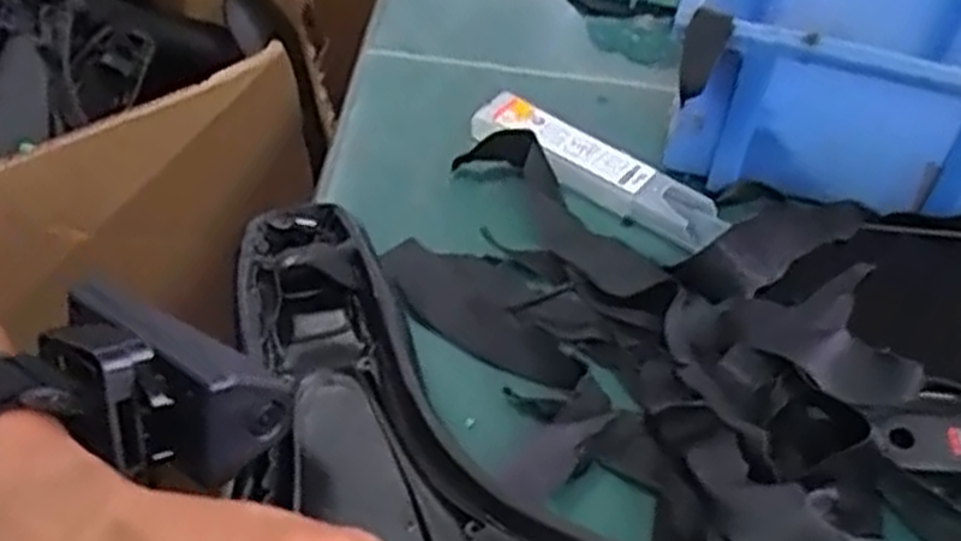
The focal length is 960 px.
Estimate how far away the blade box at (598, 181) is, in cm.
40.5
